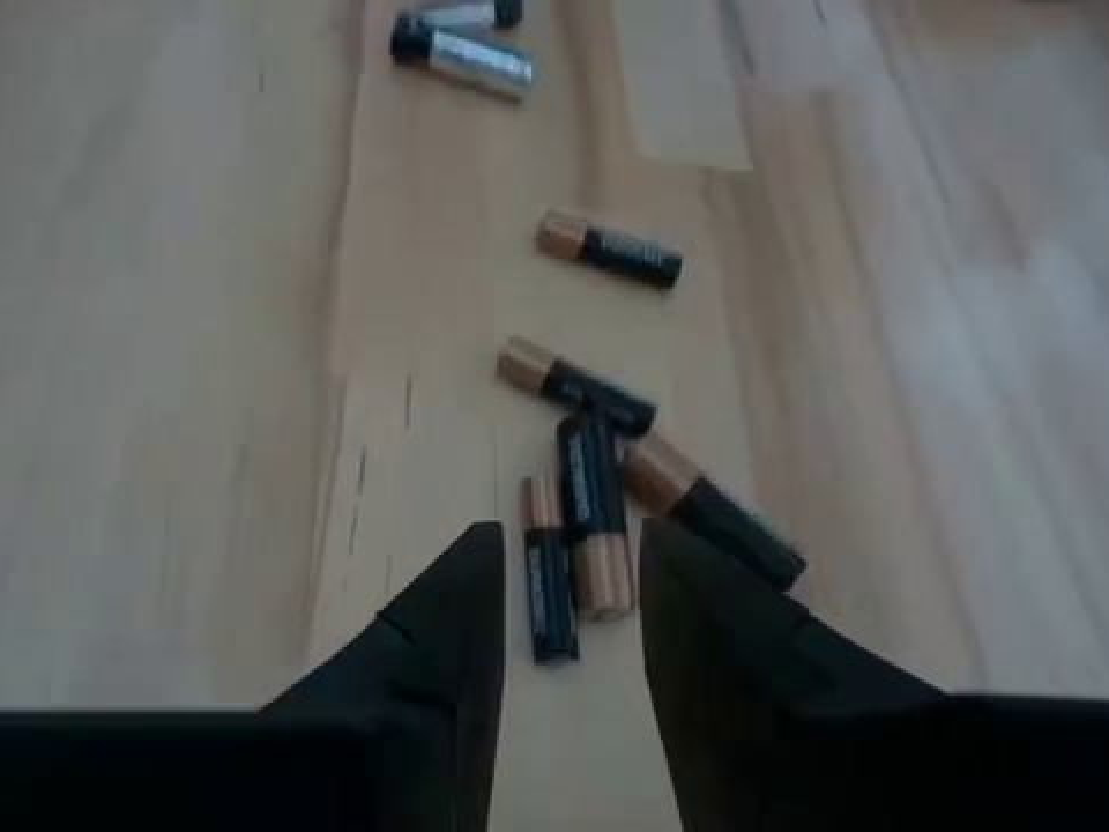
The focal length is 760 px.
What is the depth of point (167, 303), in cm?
19.4
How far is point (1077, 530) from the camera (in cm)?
20.4
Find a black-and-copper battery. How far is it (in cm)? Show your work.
Location: (551, 574)
Edge pixels: (541, 476), (556, 661)
Apparent size = √((556 − 541)² + (661 − 476)²) = 186 px
Physical size ≈ 4.2 cm
Distance from the camera = focal length × physical size ÷ apparent size = 760 × 4.2 ÷ 186 = 17.2 cm
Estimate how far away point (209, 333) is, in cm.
19.2
